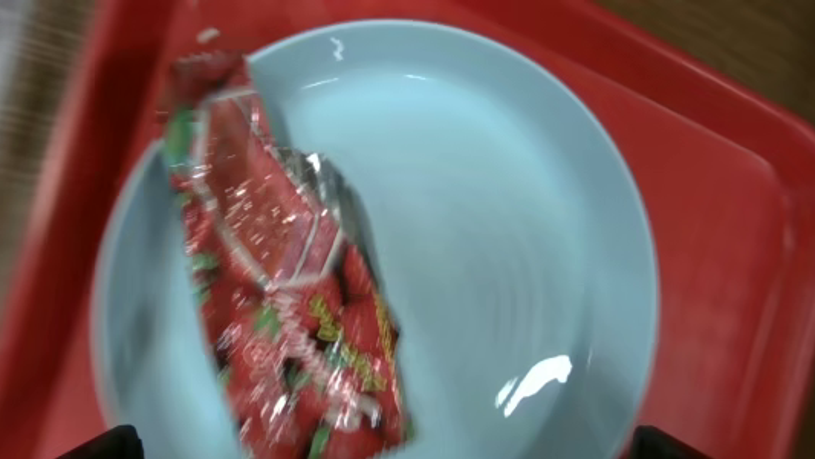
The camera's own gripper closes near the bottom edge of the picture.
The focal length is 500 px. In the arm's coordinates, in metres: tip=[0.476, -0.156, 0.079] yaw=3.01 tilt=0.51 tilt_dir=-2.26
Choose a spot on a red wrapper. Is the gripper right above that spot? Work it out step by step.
Red wrapper: pixel (301, 331)
Going straight down, the gripper lands at: (327, 375)
Error right in the picture: about -0.008 m
Error up in the picture: about 0.014 m
Picture right, in the arm's axes = (cos(yaw), sin(yaw)) = (cos(3.01), sin(3.01)) = (-0.991, 0.131)
Picture up, in the arm's axes = (-sin(yaw), cos(yaw)) = (-0.131, -0.991)
Move = error right * picture right + error up * picture up = -0.008 * (-0.991, 0.131) + 0.014 * (-0.131, -0.991) = (0.006, -0.015) m
Goal = tip + move = (0.476, -0.156) + (0.006, -0.015) = (0.482, -0.171) m
Length of the move = sqrt(0.006^2 + (-0.015)^2) = 0.016 m
Lined up (within 0.02 m)? 0.016 < 0.02, so yes
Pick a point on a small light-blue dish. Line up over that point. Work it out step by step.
Small light-blue dish: pixel (477, 159)
Going straight down, the gripper lands at: (327, 375)
Error right in the picture: about 0.056 m
Error up in the picture: about 0.074 m
Picture right, in the arm's axes = (cos(yaw), sin(yaw)) = (cos(3.01), sin(3.01)) = (-0.991, 0.131)
Picture up, in the arm's axes = (-sin(yaw), cos(yaw)) = (-0.131, -0.991)
Move = error right * picture right + error up * picture up = 0.056 * (-0.991, 0.131) + 0.074 * (-0.131, -0.991) = (-0.065, -0.066) m
Goal = tip + move = (0.476, -0.156) + (-0.065, -0.066) = (0.411, -0.222) m
Length of the move = sqrt((-0.065)^2 + (-0.066)^2) = 0.093 m
Lined up to begin with (within 0.02 m)? 0.093 >= 0.02, so no
